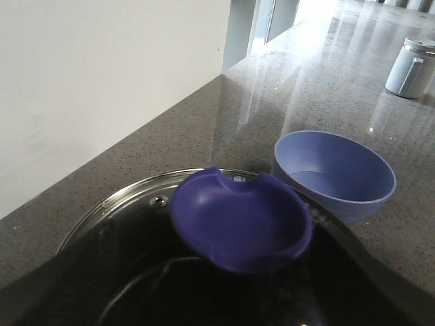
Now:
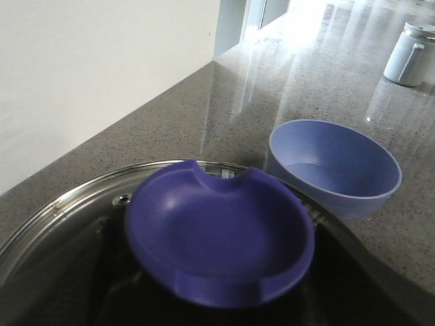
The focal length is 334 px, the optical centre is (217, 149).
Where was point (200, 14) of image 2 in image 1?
[210, 32]
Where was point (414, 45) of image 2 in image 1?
[414, 59]
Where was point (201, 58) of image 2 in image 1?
[210, 72]
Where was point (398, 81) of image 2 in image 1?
[399, 93]
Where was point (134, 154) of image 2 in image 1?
[149, 162]
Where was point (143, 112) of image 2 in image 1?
[157, 123]
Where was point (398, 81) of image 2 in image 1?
[399, 94]
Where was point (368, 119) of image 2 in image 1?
[371, 129]
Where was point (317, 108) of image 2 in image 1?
[320, 119]
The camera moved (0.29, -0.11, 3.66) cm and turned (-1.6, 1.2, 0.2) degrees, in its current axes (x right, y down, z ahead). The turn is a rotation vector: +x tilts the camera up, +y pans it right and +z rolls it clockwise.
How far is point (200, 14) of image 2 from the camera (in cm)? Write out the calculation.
Match in image 1: (210, 32)
Lens distortion: small
Without the rotation = (210, 32) rotated by (1.6, -1.2, -0.2) degrees = (202, 21)
Shift in y = 21 - 14 = 7 px, too small to triangulate
Depth by eye ≈ 62.5 cm
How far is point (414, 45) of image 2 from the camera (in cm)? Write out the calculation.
Match in image 1: (414, 59)
Lens distortion: small
Without the rotation = (414, 59) rotated by (1.6, -1.2, -0.2) degrees = (406, 49)
Shift in x = 406 - 414 = -8 px, too small to triangulate
Depth by eye ≈ 73.7 cm
